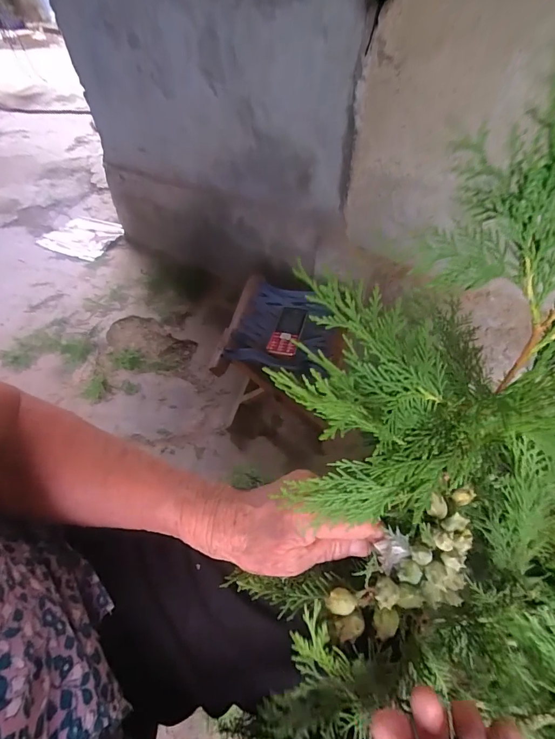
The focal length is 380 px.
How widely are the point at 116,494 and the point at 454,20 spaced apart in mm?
800

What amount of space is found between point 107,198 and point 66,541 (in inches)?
62.71

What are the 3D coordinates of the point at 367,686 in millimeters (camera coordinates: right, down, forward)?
(55, 194, 231)

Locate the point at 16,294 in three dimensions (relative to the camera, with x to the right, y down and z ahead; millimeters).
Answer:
(-826, -238, 1200)

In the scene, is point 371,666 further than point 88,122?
No

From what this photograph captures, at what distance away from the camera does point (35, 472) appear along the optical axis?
0.262 meters

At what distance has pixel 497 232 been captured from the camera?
0.559 feet

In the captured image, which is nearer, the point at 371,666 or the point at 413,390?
the point at 413,390

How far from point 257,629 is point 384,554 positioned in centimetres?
10.3

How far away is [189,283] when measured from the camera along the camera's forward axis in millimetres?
1152

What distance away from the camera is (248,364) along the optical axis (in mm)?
700

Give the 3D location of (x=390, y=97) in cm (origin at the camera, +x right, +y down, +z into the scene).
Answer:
(20.7, -49.7, 69.2)

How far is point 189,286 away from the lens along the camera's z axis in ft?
3.758

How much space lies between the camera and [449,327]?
0.338 m

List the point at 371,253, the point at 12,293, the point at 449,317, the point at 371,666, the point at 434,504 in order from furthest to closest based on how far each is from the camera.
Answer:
the point at 12,293 > the point at 371,253 > the point at 449,317 > the point at 434,504 > the point at 371,666

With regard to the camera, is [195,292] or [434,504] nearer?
[434,504]

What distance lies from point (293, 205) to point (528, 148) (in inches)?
34.74

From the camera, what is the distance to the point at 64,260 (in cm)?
129.4

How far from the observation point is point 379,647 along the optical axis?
240 millimetres

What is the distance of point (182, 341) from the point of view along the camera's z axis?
41.11 inches

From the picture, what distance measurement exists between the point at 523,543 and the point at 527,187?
251 mm

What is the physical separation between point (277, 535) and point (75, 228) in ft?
4.908

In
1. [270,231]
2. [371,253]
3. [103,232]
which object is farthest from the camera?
[103,232]
